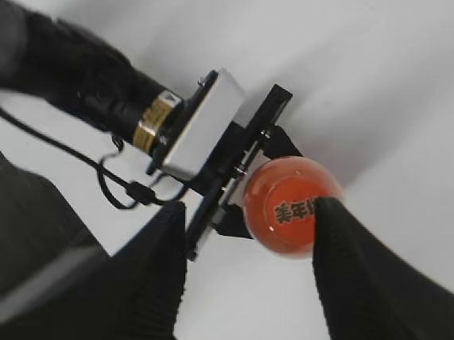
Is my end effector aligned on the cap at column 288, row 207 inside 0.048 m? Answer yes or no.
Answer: Yes
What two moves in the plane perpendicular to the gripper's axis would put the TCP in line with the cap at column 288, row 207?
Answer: Right by 0.016 m / down by 0.022 m
